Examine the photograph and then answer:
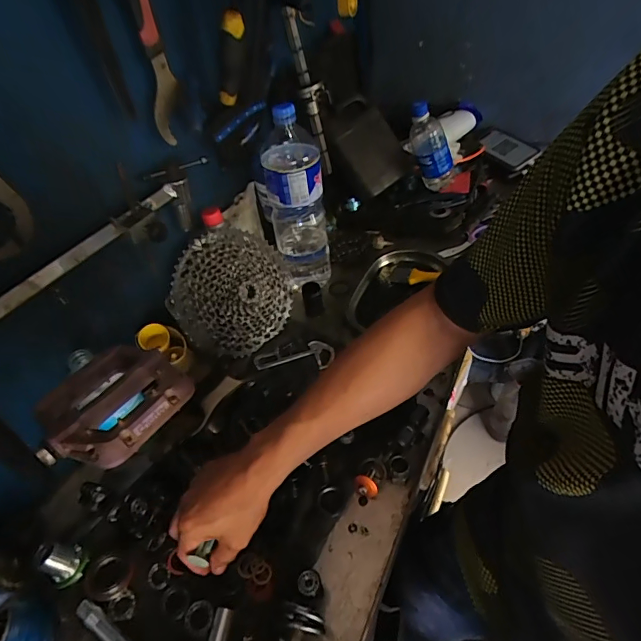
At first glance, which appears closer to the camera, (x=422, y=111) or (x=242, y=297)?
(x=242, y=297)

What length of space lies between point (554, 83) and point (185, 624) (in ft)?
3.87

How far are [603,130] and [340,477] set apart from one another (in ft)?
1.43

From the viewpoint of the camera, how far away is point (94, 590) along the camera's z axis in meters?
0.47

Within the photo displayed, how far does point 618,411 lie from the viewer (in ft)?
0.79

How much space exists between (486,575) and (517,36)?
3.273ft

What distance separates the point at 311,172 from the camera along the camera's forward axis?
62.9 centimetres

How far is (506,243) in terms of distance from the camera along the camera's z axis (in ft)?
1.04

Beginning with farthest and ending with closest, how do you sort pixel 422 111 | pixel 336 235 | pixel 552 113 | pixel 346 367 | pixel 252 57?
pixel 552 113
pixel 336 235
pixel 422 111
pixel 252 57
pixel 346 367

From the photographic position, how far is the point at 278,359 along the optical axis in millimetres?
677

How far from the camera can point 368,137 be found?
86.5 centimetres

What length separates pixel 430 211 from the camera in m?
0.82

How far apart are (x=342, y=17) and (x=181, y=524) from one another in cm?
96.7

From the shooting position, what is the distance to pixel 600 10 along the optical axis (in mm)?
869

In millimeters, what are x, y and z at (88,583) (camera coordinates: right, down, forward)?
(-258, 292, 476)

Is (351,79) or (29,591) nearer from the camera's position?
(29,591)

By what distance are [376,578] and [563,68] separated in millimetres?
1057

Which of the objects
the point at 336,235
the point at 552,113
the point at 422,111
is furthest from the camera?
the point at 552,113

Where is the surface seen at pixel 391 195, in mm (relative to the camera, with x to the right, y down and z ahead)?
(143, -250, 860)

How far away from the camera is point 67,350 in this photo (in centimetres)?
50.2

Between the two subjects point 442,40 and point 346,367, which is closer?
point 346,367

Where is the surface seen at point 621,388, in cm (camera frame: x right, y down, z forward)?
(16.5, 3.7, 23.4)

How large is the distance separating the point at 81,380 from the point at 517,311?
0.35m
